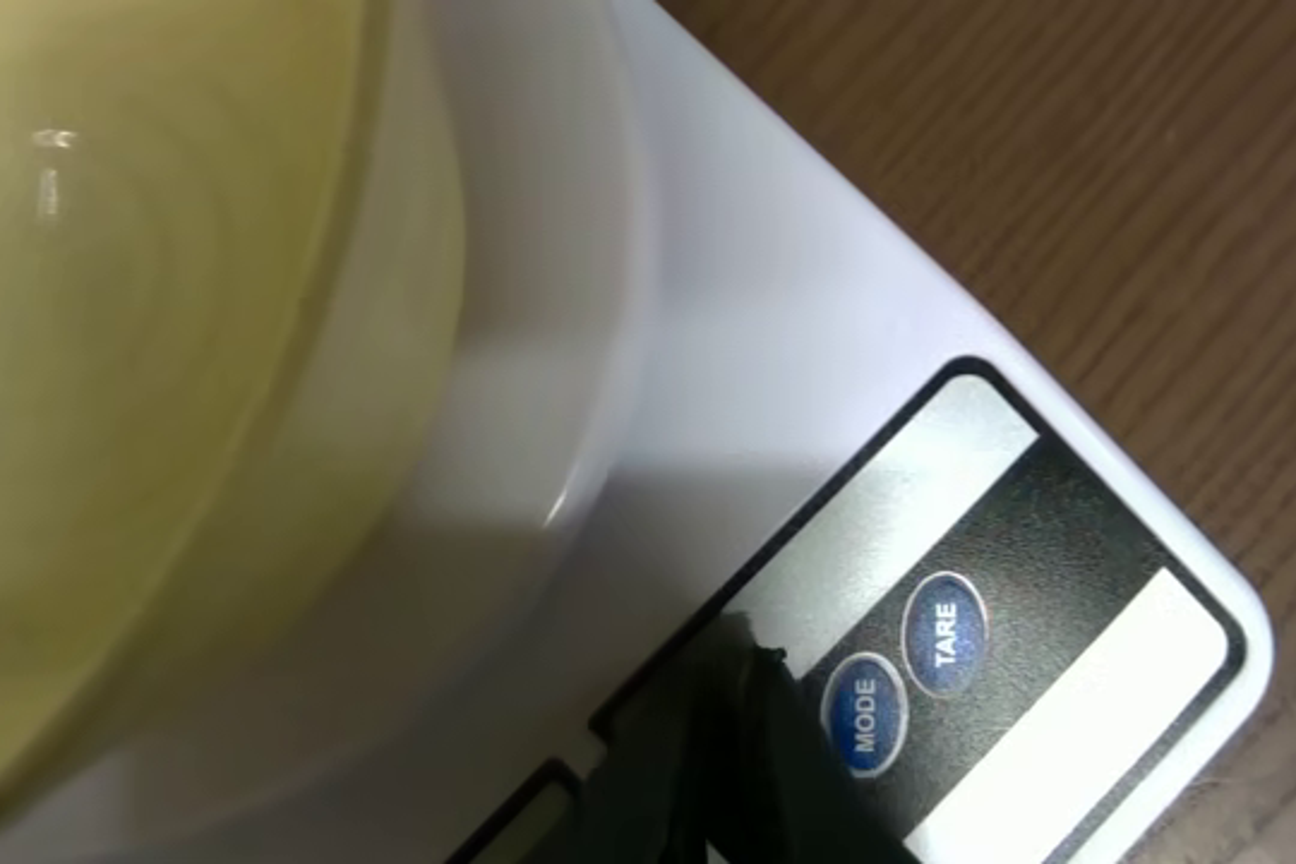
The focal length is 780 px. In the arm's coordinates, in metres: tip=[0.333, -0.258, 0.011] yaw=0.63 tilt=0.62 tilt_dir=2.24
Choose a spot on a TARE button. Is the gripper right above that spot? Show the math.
TARE button: pixel (942, 622)
Going straight down, the gripper lands at: (718, 706)
Offset right in the picture: about 0.028 m
Offset up in the picture: about 0.010 m
Picture right, in the arm's axes = (cos(yaw), sin(yaw)) = (cos(0.63), sin(0.63)) = (0.808, 0.589)
Picture up, in the arm's axes = (-sin(yaw), cos(yaw)) = (-0.589, 0.808)
Move = offset right * picture right + offset up * picture up = 0.028 * (0.808, 0.589) + 0.010 * (-0.589, 0.808) = (0.017, 0.025) m
Target = tip + move = (0.333, -0.258) + (0.017, 0.025) = (0.350, -0.233) m
Length of the move = sqrt(0.017^2 + 0.025^2) = 0.030 m
Lined up (within 0.02 m)? 0.030 >= 0.02, so no
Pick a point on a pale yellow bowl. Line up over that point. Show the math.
Pale yellow bowl: pixel (210, 224)
Going straight down, the gripper lands at: (718, 706)
Offset right in the picture: about -0.055 m
Offset up in the picture: about 0.052 m
Picture right, in the arm's axes = (cos(yaw), sin(yaw)) = (cos(0.63), sin(0.63)) = (0.808, 0.589)
Picture up, in the arm's axes = (-sin(yaw), cos(yaw)) = (-0.589, 0.808)
Move = offset right * picture right + offset up * picture up = -0.055 * (0.808, 0.589) + 0.052 * (-0.589, 0.808) = (-0.075, 0.010) m
Target = tip + move = (0.333, -0.258) + (-0.075, 0.010) = (0.258, -0.248) m
Length of the move = sqrt((-0.075)^2 + 0.010^2) = 0.076 m
Lined up already (within 0.02 m)? 0.076 >= 0.02, so no
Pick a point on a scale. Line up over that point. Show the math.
Scale: pixel (776, 445)
Going straight down, the gripper lands at: (718, 706)
Offset right in the picture: about 0.007 m
Offset up in the picture: about 0.032 m
Picture right, in the arm's axes = (cos(yaw), sin(yaw)) = (cos(0.63), sin(0.63)) = (0.808, 0.589)
Picture up, in the arm's axes = (-sin(yaw), cos(yaw)) = (-0.589, 0.808)
Move = offset right * picture right + offset up * picture up = 0.007 * (0.808, 0.589) + 0.032 * (-0.589, 0.808) = (-0.013, 0.030) m
Target = tip + move = (0.333, -0.258) + (-0.013, 0.030) = (0.320, -0.228) m
Length of the move = sqrt((-0.013)^2 + 0.030^2) = 0.033 m
Lined up already (within 0.02 m)? 0.033 >= 0.02, so no
